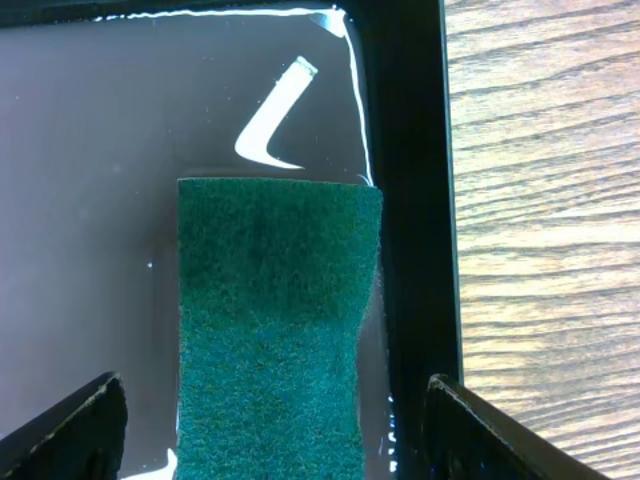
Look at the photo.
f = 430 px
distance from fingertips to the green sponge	2.7 cm
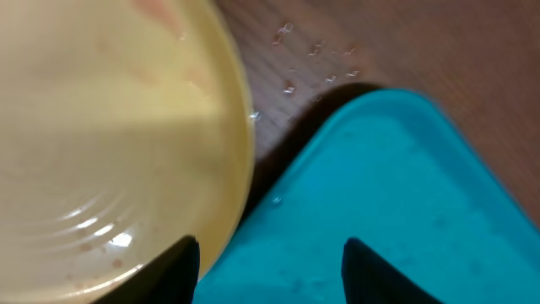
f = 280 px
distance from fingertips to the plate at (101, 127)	9.1 cm
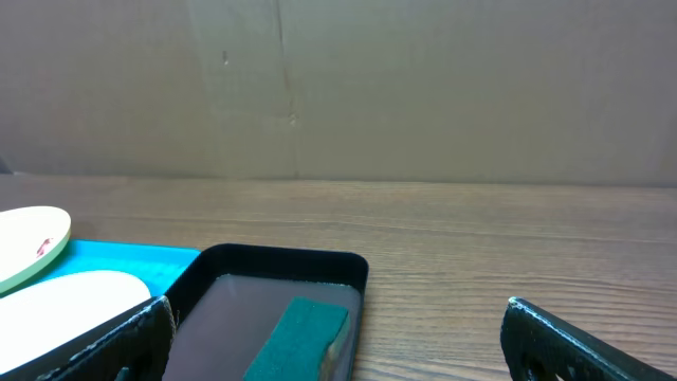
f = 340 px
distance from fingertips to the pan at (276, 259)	29.5 cm
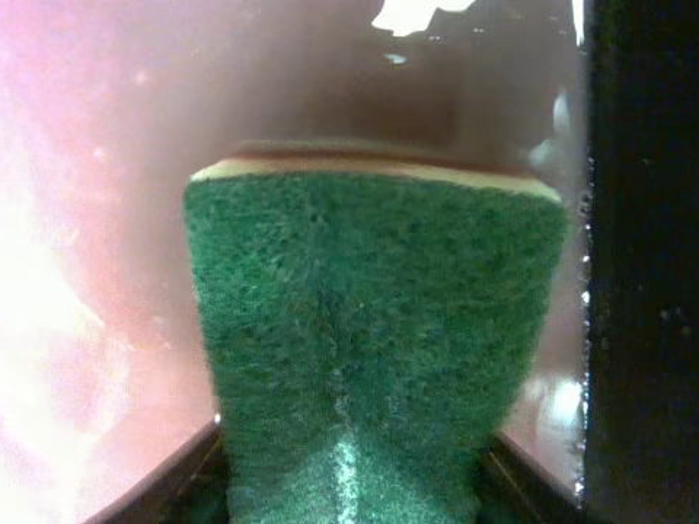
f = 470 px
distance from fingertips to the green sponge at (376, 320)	3.5 cm
